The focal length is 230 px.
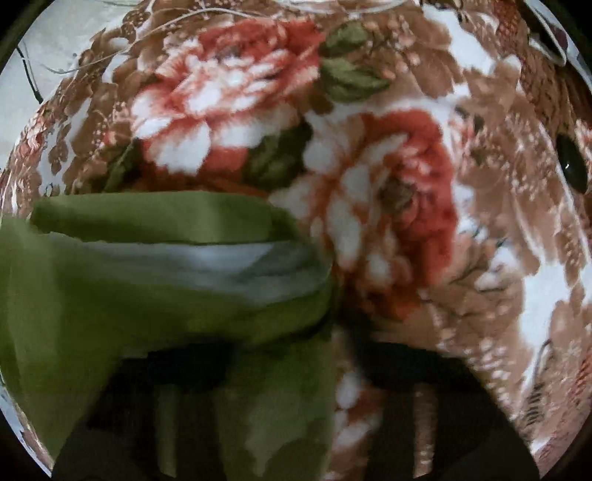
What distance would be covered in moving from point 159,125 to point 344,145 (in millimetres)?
144

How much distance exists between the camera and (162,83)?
0.453ft

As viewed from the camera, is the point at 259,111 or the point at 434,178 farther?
the point at 259,111

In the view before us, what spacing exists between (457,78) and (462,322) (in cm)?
18.9

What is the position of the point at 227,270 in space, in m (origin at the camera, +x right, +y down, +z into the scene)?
(-0.031, 0.014, 0.102)

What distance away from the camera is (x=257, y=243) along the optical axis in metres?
0.108

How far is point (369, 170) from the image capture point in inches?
4.79

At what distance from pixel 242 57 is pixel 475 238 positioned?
21.2 centimetres

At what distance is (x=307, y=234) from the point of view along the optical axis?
12.0cm

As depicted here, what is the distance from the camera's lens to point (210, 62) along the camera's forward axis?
5.41 inches

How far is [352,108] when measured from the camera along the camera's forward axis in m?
0.129

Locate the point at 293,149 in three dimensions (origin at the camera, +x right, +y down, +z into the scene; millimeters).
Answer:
(-1, -55, 133)

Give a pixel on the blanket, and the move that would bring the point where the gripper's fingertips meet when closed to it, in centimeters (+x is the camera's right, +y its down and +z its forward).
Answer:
(389,184), offset (5.1, -6.7, -1.2)

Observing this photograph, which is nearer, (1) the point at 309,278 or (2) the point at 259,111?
(1) the point at 309,278

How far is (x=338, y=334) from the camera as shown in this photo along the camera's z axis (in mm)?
112

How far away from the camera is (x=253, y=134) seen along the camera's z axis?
140 mm

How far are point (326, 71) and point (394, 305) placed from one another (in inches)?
6.25
